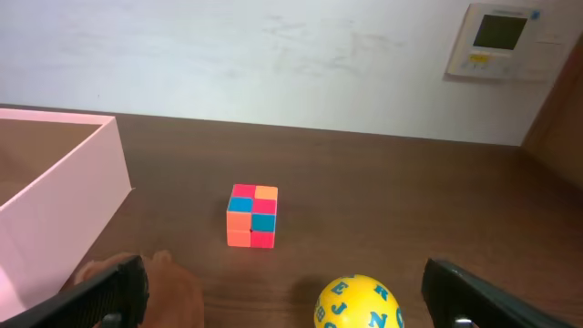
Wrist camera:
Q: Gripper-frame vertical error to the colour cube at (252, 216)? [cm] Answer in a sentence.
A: The up/down offset of the colour cube at (252, 216) from the tool axis, in the gripper frame, is 10.5 cm down.
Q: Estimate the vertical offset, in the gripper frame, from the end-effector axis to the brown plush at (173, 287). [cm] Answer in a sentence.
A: The TCP, moving up or down in the tool frame to center on the brown plush at (173, 287), needs to go 14.7 cm down.
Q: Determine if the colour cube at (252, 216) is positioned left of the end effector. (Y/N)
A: Y
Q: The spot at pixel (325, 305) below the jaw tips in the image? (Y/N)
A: Y.
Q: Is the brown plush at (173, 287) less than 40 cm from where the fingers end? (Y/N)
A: Y
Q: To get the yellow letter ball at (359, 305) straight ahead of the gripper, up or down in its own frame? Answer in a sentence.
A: In the gripper's frame, the vertical direction toward the yellow letter ball at (359, 305) is down.
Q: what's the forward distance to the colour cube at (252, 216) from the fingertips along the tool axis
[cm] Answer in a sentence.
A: For the fingertips to be even with the colour cube at (252, 216), the arm must advance 18.2 cm.
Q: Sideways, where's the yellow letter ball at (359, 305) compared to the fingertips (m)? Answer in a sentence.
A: The left/right gap between the gripper fingers and the yellow letter ball at (359, 305) measures 0.049 m to the right.
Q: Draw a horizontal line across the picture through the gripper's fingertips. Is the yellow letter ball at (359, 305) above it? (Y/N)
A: N.
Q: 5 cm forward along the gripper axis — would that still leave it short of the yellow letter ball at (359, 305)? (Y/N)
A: Y
